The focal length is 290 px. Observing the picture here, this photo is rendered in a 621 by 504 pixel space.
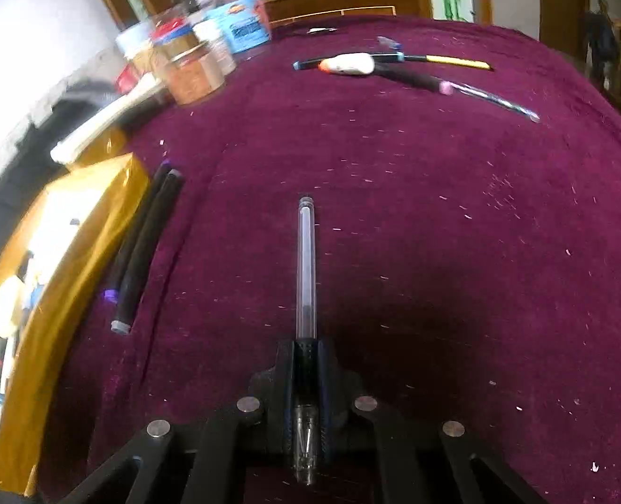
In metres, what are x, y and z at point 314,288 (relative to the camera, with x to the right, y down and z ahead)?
(0.002, 0.018, 0.144)

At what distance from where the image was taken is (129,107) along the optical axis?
318 millimetres

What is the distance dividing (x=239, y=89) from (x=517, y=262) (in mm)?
371

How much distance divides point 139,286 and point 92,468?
0.129 metres

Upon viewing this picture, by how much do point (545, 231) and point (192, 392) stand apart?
0.723 feet

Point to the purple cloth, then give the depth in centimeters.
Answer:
[464,240], 14.3 centimeters

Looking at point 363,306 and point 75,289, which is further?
point 75,289

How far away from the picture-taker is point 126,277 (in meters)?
0.166

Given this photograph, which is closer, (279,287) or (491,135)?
(279,287)

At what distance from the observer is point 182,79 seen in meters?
0.318

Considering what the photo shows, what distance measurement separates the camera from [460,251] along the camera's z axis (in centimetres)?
14.0

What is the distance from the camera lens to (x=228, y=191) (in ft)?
0.684

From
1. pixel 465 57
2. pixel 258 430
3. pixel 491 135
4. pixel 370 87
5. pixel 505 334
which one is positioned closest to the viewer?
pixel 258 430

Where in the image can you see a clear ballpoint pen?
(306,263)

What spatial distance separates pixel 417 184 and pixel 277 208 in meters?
0.092

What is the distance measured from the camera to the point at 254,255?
0.549 feet

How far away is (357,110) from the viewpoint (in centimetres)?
24.0

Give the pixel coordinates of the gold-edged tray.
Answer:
(78, 259)

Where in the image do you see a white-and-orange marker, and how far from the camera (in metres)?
[348,64], 0.278 metres

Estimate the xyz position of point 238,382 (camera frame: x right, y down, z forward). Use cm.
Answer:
(-3.4, 6.2, 12.5)

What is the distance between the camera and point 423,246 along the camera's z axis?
0.147m
